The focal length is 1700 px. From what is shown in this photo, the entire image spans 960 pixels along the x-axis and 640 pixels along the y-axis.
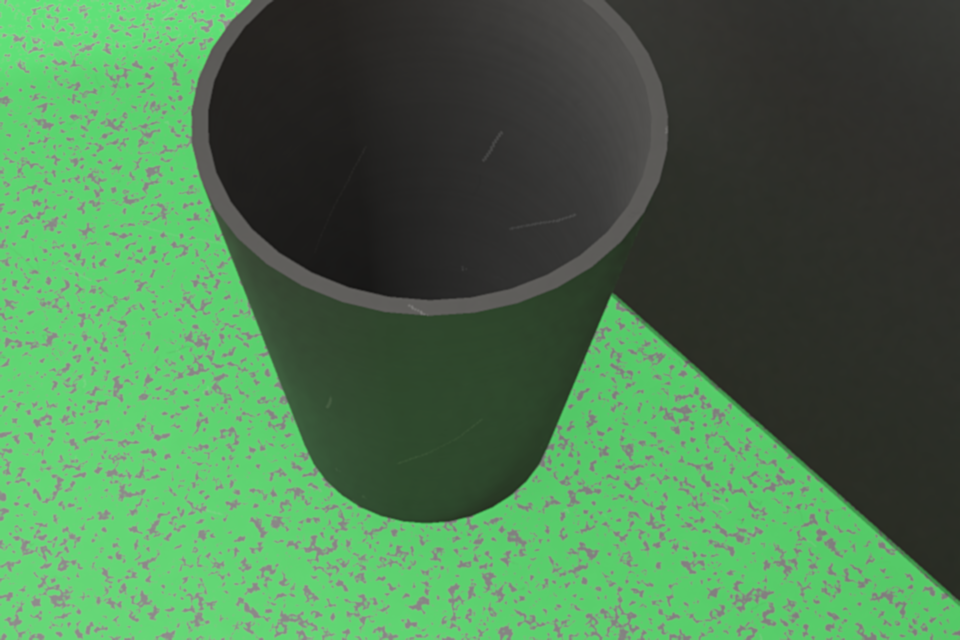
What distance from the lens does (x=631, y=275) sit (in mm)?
640

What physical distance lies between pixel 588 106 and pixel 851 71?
0.158 m

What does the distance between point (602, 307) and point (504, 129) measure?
56 mm

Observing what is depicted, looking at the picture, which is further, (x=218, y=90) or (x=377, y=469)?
(x=377, y=469)

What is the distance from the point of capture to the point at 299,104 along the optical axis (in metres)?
0.347

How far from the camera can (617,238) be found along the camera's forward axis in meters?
0.296

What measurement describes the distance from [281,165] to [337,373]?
5.5 cm

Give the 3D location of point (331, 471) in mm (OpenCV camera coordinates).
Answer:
(-33, 34, 379)

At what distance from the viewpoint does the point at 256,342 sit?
0.411 metres

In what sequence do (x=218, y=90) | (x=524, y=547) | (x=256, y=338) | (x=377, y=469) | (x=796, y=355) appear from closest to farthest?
(x=218, y=90)
(x=377, y=469)
(x=524, y=547)
(x=256, y=338)
(x=796, y=355)

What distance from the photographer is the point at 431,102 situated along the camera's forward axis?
36.2 centimetres

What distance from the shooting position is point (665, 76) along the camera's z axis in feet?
1.785

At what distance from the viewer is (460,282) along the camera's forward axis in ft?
1.336

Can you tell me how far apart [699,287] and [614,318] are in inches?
7.63

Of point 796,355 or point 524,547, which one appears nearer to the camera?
point 524,547

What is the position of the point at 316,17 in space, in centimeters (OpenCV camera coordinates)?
(-3.2, -6.0, 33.4)

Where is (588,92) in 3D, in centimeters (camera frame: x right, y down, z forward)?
(2.2, -4.5, 33.8)

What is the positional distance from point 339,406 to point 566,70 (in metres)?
0.081

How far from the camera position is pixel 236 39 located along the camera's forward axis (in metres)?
0.317

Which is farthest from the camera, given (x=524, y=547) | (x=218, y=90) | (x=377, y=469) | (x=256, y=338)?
(x=256, y=338)

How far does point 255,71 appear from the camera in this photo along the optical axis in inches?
12.93

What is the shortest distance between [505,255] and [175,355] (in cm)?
8.4
